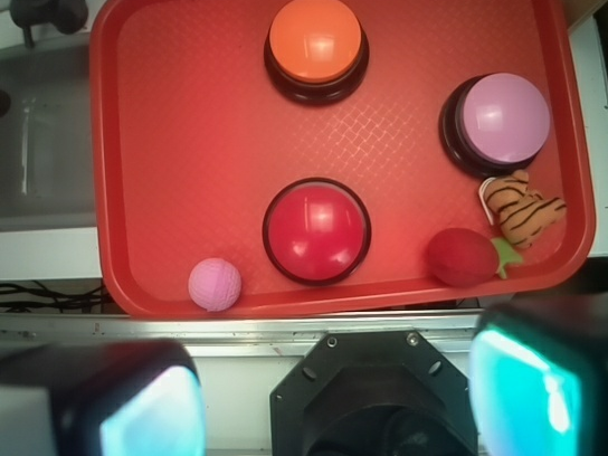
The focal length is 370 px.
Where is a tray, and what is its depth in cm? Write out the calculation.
Pixel: (212, 169)
Edges: (96, 155), (580, 110)
Size in the image = √((580 - 96)² + (155 - 110)²) = 486 px
Real size ≈ 41.2 cm
Distance from the camera = focal length · real size / size in the image = 370 · 41.2 / 486 = 31.4 cm
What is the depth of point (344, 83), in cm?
30.4
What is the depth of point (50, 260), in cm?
30.6
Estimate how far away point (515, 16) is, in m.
0.322
